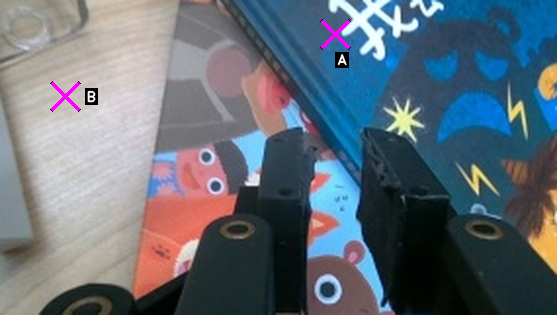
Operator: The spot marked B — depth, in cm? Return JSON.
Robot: {"estimate_cm": 14.9}
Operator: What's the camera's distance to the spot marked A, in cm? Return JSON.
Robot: {"estimate_cm": 15.1}
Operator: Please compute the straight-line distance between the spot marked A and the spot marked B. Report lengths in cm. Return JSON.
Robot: {"estimate_cm": 9.7}
